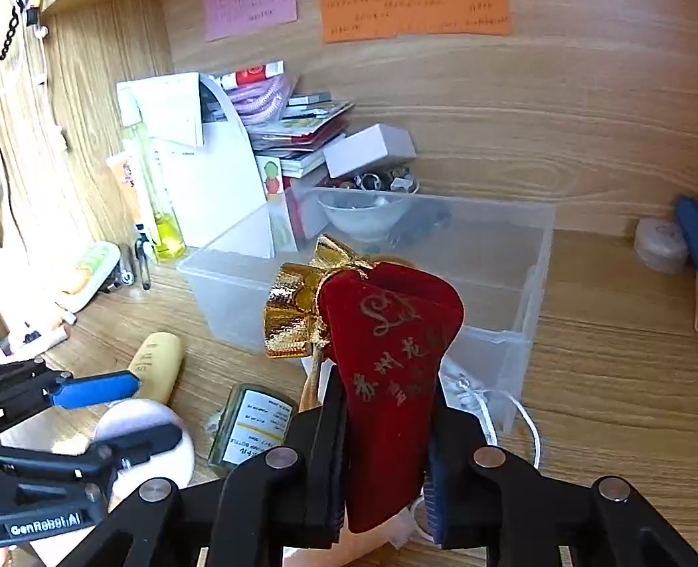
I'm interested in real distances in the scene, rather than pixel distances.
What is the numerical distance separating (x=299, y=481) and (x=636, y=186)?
430 mm

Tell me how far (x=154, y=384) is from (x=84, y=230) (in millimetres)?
302

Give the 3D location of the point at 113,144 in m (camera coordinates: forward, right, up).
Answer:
(0.459, -0.317, 0.182)

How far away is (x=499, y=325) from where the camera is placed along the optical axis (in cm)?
29.8

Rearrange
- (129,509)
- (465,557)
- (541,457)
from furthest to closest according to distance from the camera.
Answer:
(541,457) > (465,557) > (129,509)

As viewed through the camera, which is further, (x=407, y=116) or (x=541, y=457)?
(x=407, y=116)

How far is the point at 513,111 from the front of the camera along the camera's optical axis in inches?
14.50

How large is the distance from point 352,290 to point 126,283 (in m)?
0.424

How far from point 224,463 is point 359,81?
40.3 cm

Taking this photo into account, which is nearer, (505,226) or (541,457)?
(541,457)

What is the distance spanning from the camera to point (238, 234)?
357 millimetres

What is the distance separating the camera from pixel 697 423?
0.183 metres

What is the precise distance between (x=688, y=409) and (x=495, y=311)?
0.172 metres

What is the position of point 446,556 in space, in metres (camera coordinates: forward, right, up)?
(0.166, 0.046, -0.136)

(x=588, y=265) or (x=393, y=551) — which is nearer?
(x=393, y=551)

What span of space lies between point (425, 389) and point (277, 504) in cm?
4.3

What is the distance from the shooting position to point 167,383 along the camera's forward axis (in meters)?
0.281

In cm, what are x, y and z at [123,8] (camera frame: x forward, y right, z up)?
(40.2, -31.5, 36.9)

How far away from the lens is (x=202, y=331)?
1.154 ft

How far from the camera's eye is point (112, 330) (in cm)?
37.2

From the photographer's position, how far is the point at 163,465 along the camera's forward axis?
20.4 cm

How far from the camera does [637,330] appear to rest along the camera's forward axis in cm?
26.4

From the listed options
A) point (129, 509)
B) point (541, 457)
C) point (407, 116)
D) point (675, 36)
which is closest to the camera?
point (129, 509)
